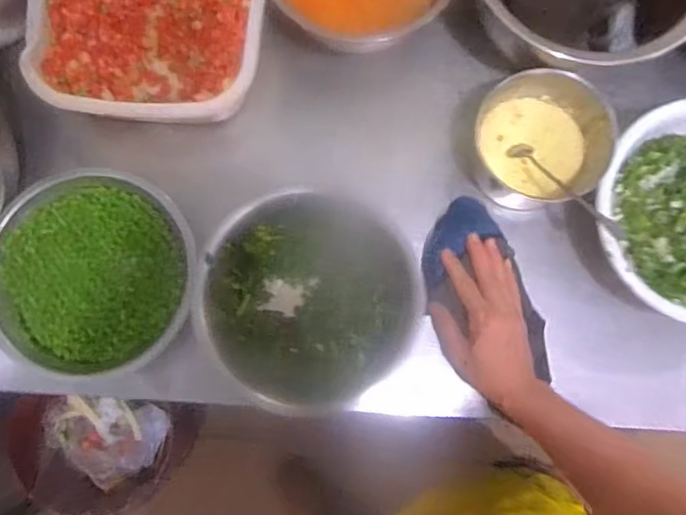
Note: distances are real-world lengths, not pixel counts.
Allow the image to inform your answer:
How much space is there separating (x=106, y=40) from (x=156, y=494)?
922 millimetres

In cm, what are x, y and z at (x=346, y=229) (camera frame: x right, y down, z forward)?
(0.4, -3.2, 67.1)

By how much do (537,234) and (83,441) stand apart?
98.8cm

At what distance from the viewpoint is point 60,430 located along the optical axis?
116.0 cm

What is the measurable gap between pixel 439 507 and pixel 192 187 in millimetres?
637

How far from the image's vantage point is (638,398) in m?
0.701

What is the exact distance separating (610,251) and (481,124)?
0.690 ft

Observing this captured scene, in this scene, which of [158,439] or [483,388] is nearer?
[483,388]

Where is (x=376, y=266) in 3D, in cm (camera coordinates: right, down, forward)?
(3.8, 1.0, 65.7)

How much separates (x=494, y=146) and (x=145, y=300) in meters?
0.446

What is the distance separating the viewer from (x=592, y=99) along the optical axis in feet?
2.185

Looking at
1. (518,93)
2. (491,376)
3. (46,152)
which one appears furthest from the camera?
(46,152)

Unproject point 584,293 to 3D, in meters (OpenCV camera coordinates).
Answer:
(0.291, 0.044, 0.708)

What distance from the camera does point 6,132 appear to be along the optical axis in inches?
25.27

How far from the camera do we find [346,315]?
664 millimetres

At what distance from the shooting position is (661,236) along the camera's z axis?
2.194 feet

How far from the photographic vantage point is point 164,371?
0.650 m

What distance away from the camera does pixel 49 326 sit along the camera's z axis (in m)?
0.639

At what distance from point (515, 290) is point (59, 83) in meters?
0.570

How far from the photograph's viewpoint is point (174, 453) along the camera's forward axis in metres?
1.237

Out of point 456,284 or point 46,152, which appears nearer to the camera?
point 456,284

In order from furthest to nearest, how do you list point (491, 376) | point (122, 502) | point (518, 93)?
point (122, 502), point (518, 93), point (491, 376)
